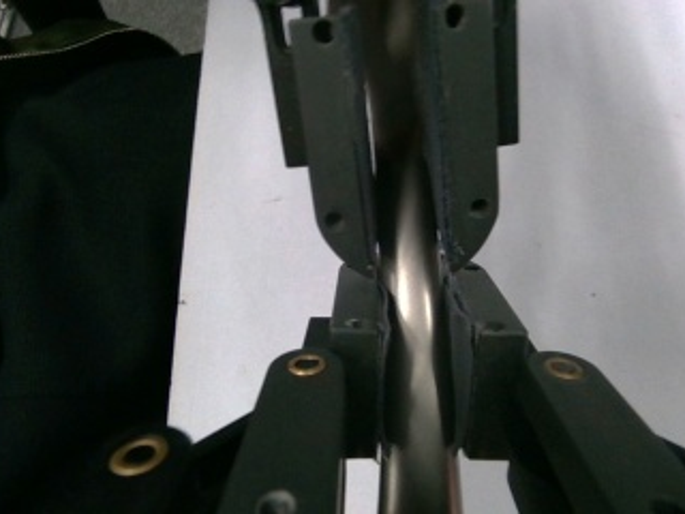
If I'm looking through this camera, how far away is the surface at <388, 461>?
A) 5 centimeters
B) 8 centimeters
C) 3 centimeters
B
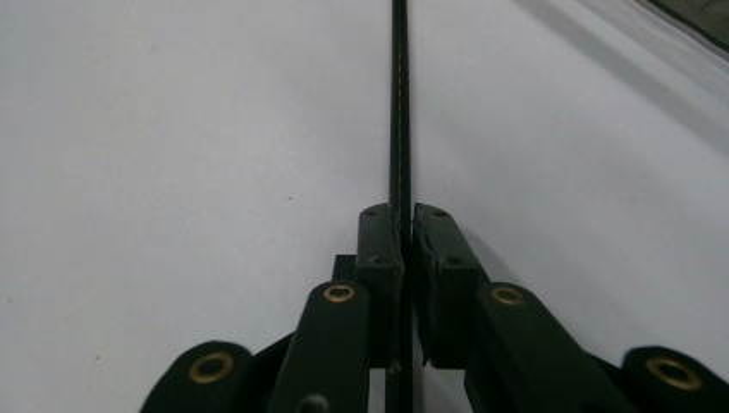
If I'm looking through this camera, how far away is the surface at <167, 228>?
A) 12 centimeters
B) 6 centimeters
A
